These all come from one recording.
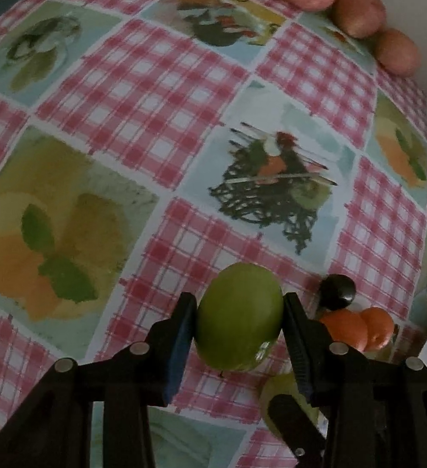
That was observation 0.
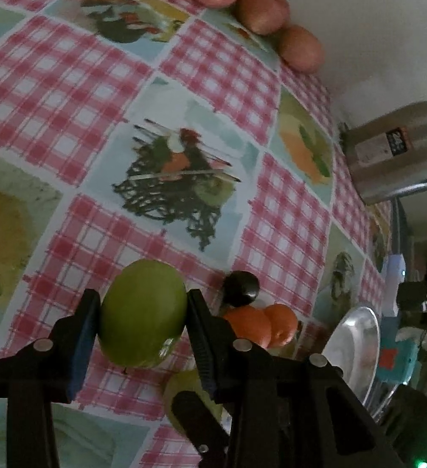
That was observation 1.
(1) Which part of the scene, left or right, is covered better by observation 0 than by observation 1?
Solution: left
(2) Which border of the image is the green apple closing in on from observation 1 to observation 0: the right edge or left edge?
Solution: right edge
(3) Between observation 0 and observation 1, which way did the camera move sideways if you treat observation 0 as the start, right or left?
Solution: right
